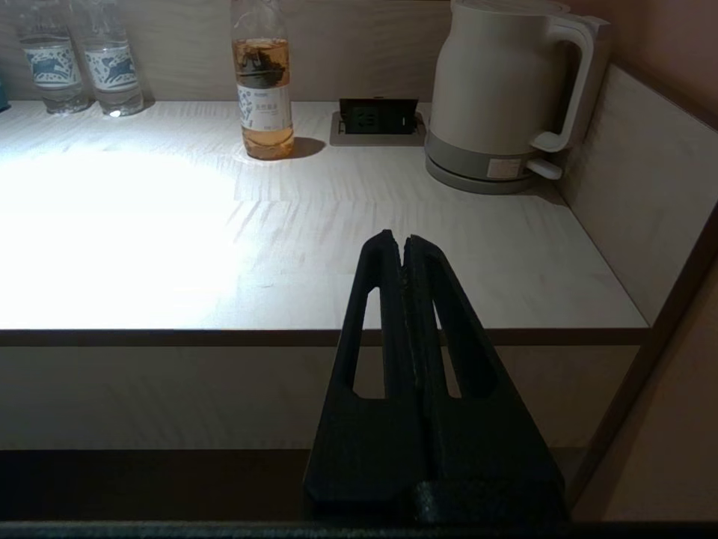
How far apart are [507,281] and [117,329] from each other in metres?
0.33

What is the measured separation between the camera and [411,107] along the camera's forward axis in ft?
2.30

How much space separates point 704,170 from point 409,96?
53.1 centimetres

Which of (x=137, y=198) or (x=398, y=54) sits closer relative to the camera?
(x=137, y=198)

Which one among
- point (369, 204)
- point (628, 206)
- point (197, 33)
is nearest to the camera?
point (628, 206)

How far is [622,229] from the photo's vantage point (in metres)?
0.43

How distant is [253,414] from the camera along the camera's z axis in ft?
1.44

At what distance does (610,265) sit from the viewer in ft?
1.47

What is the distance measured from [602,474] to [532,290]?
239 mm

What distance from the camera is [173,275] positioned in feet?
1.42

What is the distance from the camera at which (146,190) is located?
1.818 ft

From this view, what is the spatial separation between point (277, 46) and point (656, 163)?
0.41 metres

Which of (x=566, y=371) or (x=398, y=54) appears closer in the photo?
(x=566, y=371)

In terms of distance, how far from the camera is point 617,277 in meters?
0.44

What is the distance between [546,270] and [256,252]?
272 mm

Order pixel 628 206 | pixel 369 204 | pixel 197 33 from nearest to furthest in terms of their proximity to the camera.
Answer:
pixel 628 206 < pixel 369 204 < pixel 197 33

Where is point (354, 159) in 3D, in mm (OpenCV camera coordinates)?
(-5, -141, 622)

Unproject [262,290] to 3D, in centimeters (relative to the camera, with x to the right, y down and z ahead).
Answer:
(-8.3, 1.8, 41.9)

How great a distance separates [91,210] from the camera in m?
0.52

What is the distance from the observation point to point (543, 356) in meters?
0.41

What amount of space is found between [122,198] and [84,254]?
106mm

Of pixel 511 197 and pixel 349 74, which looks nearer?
pixel 511 197

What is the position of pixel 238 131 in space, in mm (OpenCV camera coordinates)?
(-171, -197, 695)
